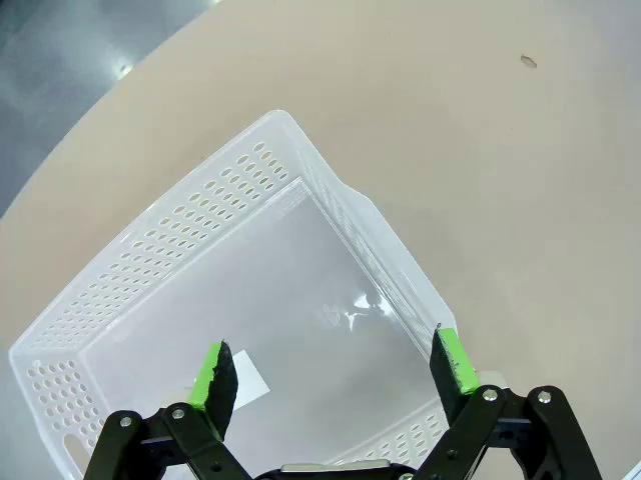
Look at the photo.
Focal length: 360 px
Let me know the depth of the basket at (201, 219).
22.6 cm
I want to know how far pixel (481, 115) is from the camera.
24.1 cm
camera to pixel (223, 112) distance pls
27.1 cm
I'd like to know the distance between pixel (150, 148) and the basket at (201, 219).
10.8 cm
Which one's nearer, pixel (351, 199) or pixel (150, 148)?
pixel (351, 199)
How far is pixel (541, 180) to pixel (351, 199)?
15.7 cm
